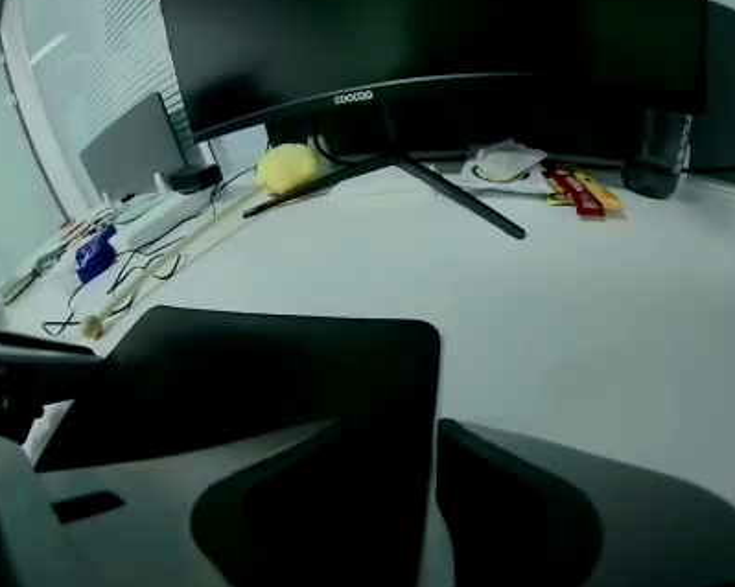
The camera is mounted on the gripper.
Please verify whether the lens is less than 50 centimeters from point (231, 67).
yes
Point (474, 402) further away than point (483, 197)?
no
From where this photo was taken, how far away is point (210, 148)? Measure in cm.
57.1 centimeters
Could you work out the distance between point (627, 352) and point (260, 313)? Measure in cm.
22.9 centimeters
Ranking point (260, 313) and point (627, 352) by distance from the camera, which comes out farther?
point (260, 313)
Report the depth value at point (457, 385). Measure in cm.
12.6 centimeters
